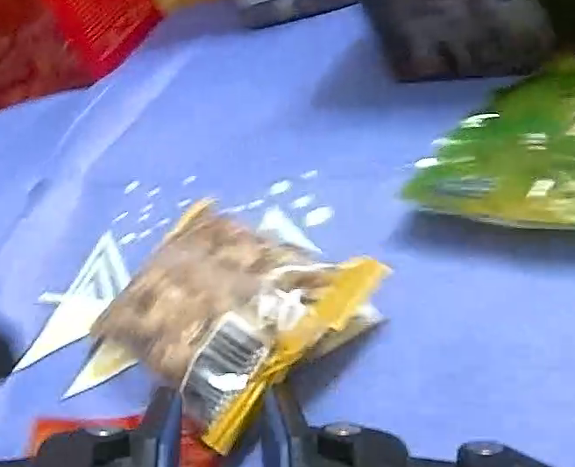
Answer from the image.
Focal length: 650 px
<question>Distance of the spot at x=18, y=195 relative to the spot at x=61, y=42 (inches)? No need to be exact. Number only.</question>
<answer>6</answer>
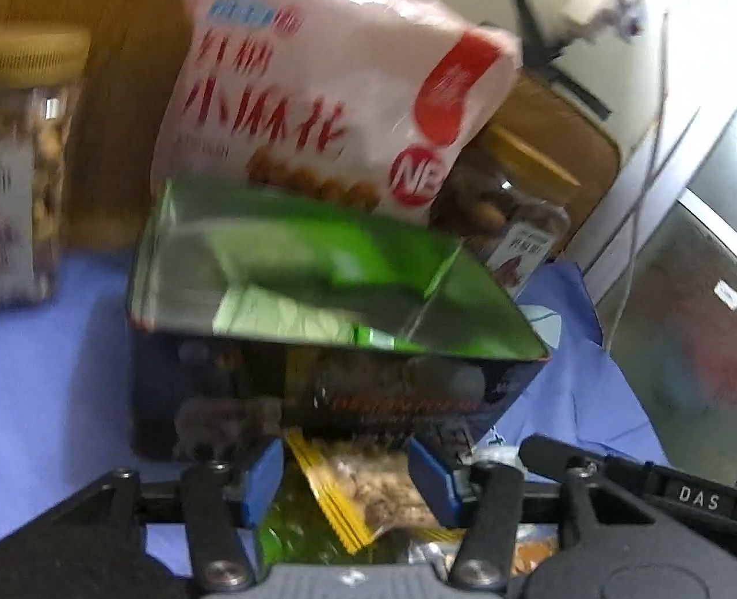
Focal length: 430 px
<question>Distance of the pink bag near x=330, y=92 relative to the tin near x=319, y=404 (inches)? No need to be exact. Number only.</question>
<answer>7</answer>
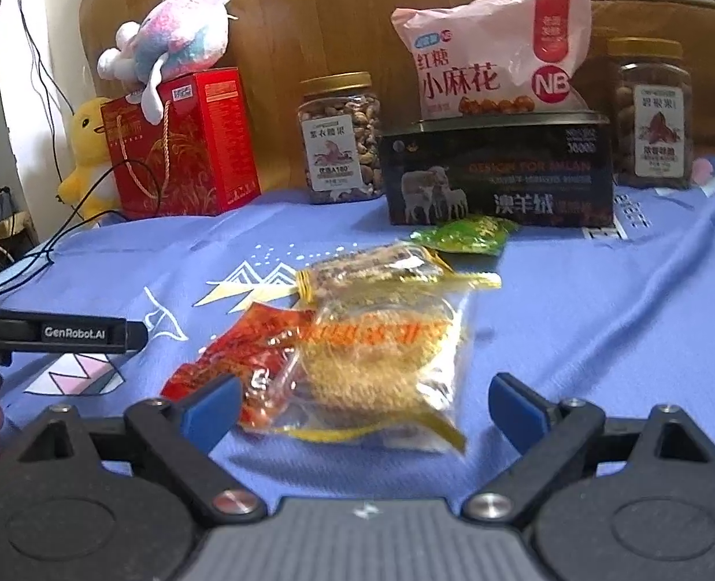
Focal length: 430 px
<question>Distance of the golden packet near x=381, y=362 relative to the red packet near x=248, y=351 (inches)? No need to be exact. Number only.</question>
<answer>3</answer>
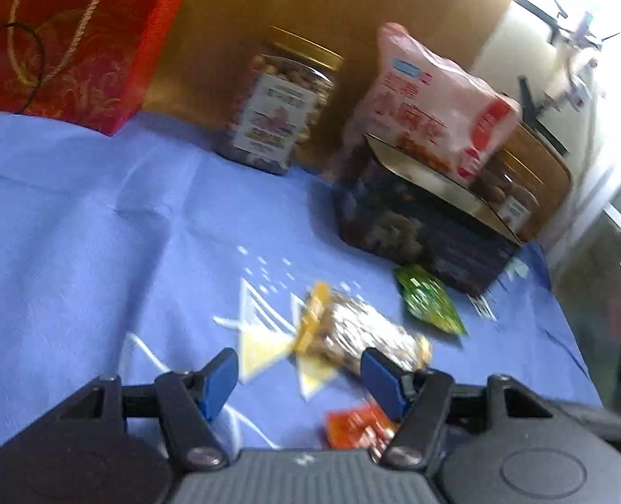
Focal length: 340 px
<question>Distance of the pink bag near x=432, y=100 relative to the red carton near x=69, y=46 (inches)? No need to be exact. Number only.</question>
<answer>16</answer>
